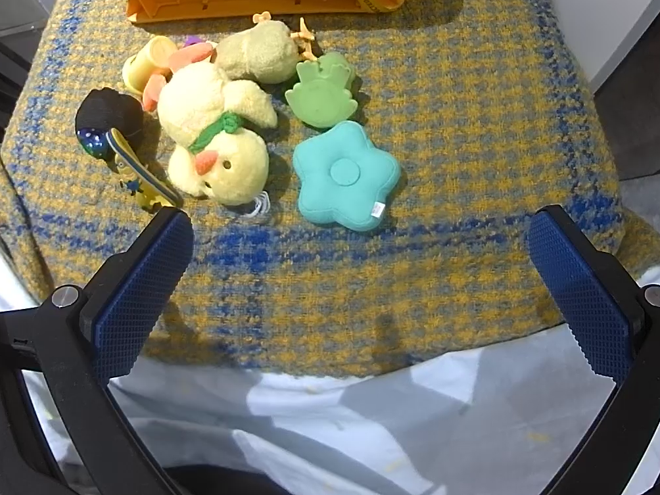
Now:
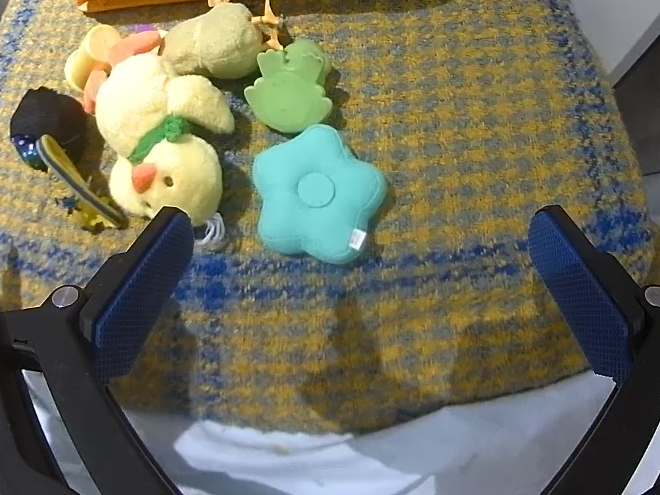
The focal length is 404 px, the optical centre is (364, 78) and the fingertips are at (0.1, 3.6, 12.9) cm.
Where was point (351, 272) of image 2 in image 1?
[371, 239]
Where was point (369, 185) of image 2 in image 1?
[387, 169]
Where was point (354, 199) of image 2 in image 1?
[375, 180]
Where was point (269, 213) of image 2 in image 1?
[306, 191]
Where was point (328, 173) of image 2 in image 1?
[354, 159]
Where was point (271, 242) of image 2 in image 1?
[309, 213]
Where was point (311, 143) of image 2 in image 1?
[341, 136]
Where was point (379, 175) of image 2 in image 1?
[395, 161]
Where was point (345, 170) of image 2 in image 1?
[368, 158]
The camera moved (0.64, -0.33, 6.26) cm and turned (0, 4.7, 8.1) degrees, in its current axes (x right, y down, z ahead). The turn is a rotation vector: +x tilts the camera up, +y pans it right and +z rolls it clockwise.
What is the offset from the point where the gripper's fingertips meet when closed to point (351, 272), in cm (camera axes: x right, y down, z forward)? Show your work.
Match in image 1: (371, 239)
Lens distortion: too large to triangulate
Depth by eye ≈ 19.9 cm
Right of the camera ≈ -0.7 cm
Down from the camera ≈ 10.4 cm
From the fingertips = (right, down, depth) - fingertips = (-0.7, 10.4, 19.9) - (0.1, 3.6, 12.9) = (-0.8, 6.8, 7.0) cm
Between the fingers? no
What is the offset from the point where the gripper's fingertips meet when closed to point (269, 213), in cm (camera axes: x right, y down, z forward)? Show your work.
Match in image 1: (306, 191)
Lens distortion: too large to triangulate
Depth by eye ≈ 20.8 cm
Right of the camera ≈ -5.2 cm
Down from the camera ≈ 7.4 cm
From the fingertips = (right, down, depth) - fingertips = (-5.2, 7.4, 20.8) - (0.1, 3.6, 12.9) = (-5.3, 3.8, 7.9) cm
Between the fingers? no
